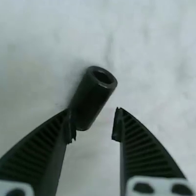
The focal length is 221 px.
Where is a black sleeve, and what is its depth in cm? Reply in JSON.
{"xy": [92, 96], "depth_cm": 11.8}
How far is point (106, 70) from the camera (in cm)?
12.3
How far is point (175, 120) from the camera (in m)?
0.14
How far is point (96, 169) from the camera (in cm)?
15.0
